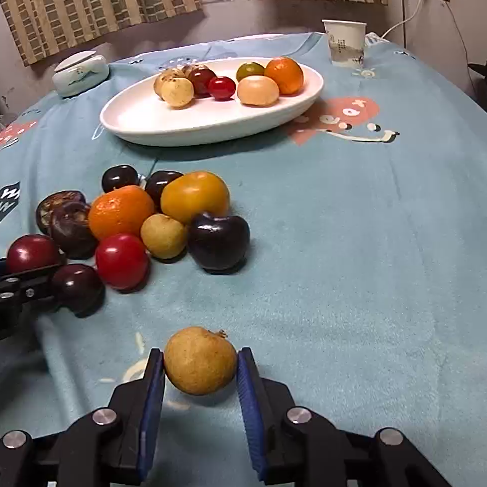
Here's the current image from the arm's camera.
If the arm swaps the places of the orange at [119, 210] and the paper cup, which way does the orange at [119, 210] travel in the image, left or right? right
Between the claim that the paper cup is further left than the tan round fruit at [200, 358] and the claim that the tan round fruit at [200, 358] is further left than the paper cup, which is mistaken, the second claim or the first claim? the first claim
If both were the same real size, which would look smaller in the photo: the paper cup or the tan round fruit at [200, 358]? the paper cup
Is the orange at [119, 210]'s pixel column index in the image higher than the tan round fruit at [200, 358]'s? no
